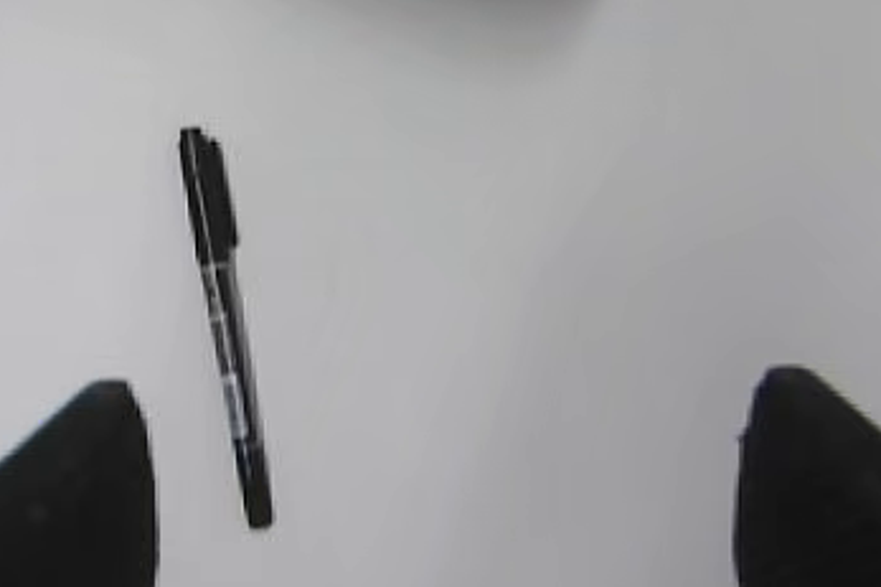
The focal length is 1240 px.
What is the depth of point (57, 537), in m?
0.093
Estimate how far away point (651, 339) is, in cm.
44.6
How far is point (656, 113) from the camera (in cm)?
45.4
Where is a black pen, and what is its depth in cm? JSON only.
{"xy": [214, 219], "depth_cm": 41.8}
